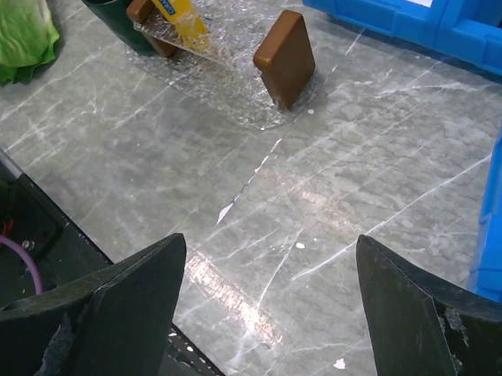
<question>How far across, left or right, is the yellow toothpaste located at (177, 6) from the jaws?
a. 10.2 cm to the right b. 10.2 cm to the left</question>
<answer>b</answer>
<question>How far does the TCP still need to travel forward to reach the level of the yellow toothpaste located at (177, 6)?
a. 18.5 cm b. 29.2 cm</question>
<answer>b</answer>
